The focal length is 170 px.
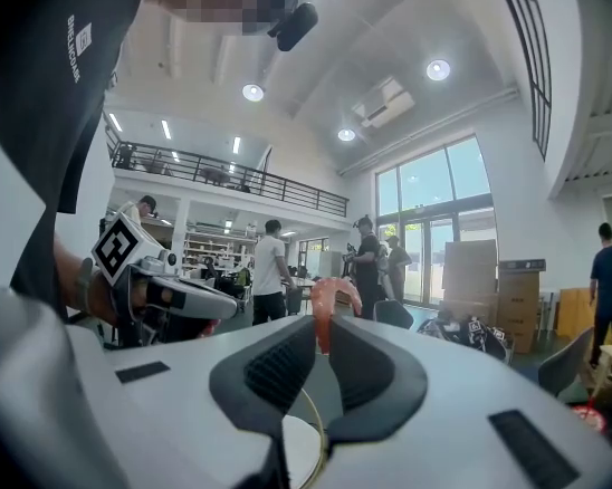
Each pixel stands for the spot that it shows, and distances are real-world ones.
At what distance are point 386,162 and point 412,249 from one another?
117.34 inches

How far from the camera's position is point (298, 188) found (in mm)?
5598

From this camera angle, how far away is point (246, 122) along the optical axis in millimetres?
4707

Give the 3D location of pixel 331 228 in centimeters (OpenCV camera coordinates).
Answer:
(90.7, -58.8, 601.6)

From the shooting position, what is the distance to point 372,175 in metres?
5.438

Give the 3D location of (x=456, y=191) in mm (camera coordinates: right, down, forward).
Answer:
(3651, -1277, 3061)

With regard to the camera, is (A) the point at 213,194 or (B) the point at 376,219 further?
(B) the point at 376,219

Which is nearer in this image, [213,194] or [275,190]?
[213,194]

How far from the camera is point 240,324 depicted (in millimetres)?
2644

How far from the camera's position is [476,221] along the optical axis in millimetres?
2662

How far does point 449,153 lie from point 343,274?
4.781 metres

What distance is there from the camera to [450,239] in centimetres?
323.4

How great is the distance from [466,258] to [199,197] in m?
5.752

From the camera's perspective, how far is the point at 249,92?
3122mm

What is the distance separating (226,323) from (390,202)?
5448 mm

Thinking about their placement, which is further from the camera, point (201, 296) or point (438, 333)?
point (438, 333)

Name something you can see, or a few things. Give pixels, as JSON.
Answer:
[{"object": "shrimp", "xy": [325, 301]}]

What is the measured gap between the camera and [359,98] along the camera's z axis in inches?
141.06
